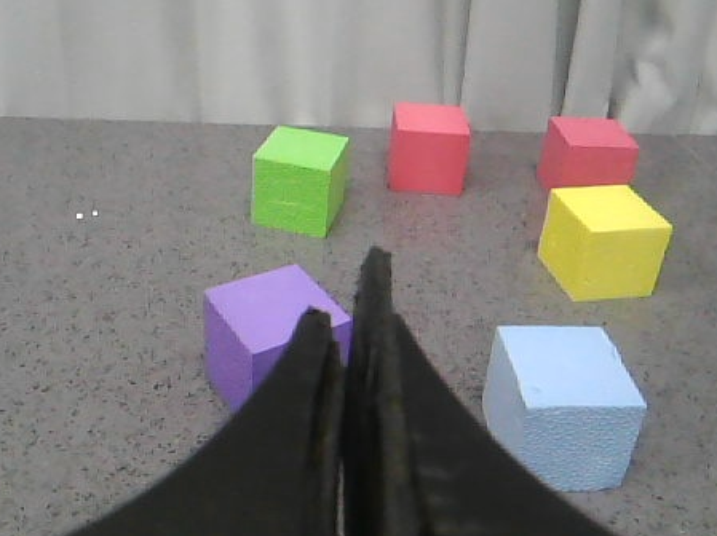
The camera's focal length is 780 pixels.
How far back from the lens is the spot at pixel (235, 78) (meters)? Approximately 0.738 m.
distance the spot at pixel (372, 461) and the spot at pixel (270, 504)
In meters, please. Looks like 0.023 m.
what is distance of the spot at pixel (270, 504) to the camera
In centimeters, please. That's 6.4 cm.
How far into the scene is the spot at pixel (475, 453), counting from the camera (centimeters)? The spot at pixel (475, 453) sits about 7.7 cm away.
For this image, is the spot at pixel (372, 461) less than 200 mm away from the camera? yes
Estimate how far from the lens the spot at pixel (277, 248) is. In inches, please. It's about 22.9 in away.
